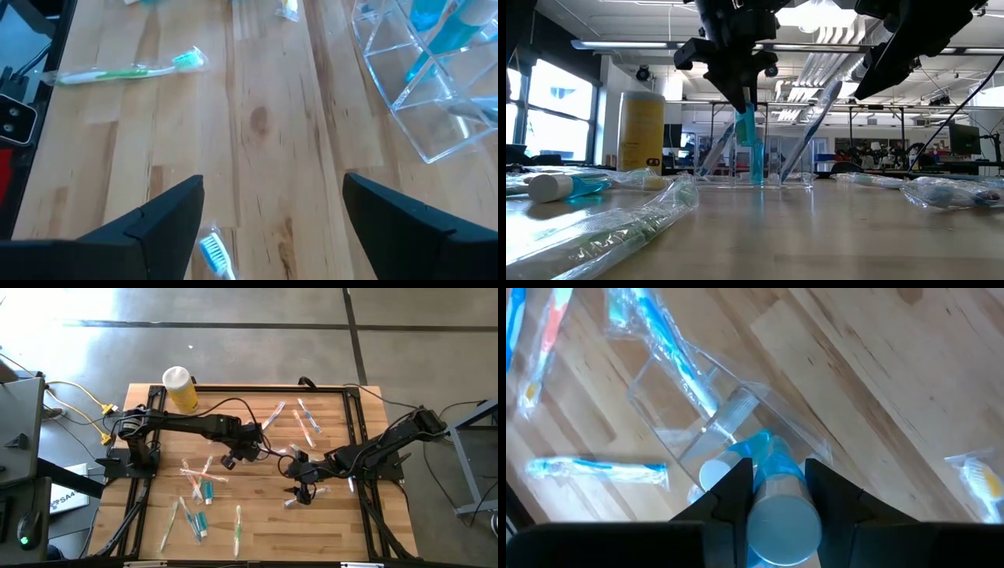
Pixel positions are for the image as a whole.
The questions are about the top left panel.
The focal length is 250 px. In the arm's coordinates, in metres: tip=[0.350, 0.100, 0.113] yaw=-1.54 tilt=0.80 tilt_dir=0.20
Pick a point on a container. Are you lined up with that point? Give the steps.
Container: at (435, 86)
Where the gripper would land if lowered straight down: (291, 217)
Gap right in the picture ≈ 0.149 m
Gap up in the picture ≈ 0.121 m
Picture right, in the arm's axes = (cos(yaw), sin(yaw)) = (cos(-1.54), sin(-1.54)) = (0.031, -1.000)
Picture up, in the arm's axes = (-sin(yaw), cos(yaw)) = (1.000, 0.031)
Move = gap right * picture right + gap up * picture up = 0.149 * (0.031, -1.000) + 0.121 * (1.000, 0.031) = (0.126, -0.145) m
New position = tip + move = (0.350, 0.100) + (0.126, -0.145) = (0.476, -0.045) m
Distance to move = sqrt(0.126^2 + (-0.145)^2) = 0.192 m
Lined up (within 0.02 m)? 0.192 >= 0.02, so no
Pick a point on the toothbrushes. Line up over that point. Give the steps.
Toothbrushes: at (124, 71)
Where the gripper would land if lowered straight down: (291, 217)
Gap right in the picture ≈ -0.182 m
Gap up in the picture ≈ 0.165 m
Picture right, in the arm's axes = (cos(yaw), sin(yaw)) = (cos(-1.54), sin(-1.54)) = (0.031, -1.000)
Picture up, in the arm's axes = (-sin(yaw), cos(yaw)) = (1.000, 0.031)
Move = gap right * picture right + gap up * picture up = -0.182 * (0.031, -1.000) + 0.165 * (1.000, 0.031) = (0.159, 0.187) m
New position = tip + move = (0.350, 0.100) + (0.159, 0.187) = (0.509, 0.287) m
Distance to move = sqrt(0.159^2 + 0.187^2) = 0.245 m
Lined up before moving (within 0.02 m)? 0.245 >= 0.02, so no
